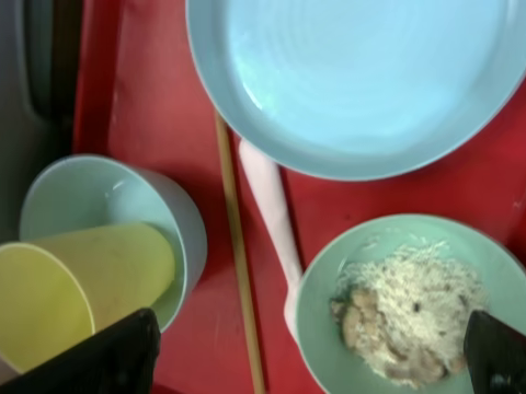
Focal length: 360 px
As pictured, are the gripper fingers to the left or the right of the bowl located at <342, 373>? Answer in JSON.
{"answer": "left"}

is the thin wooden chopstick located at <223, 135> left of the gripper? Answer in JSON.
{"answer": true}

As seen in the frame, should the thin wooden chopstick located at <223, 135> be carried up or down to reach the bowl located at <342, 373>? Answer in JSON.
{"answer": "down"}

